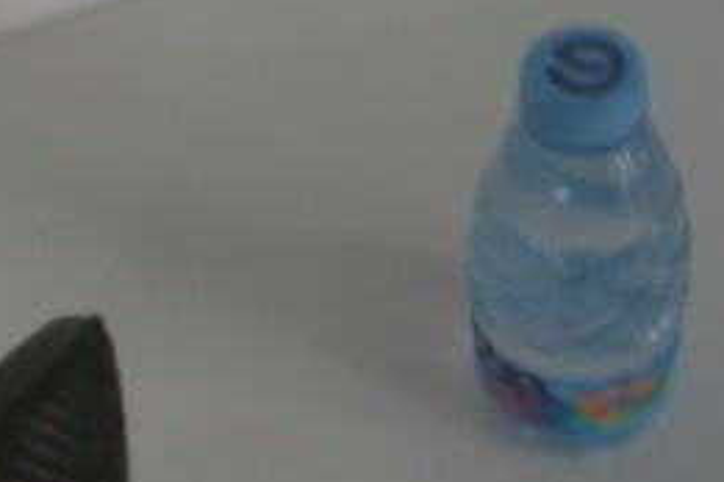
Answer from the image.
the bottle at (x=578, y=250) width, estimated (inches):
2.5
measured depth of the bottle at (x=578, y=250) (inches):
12.6
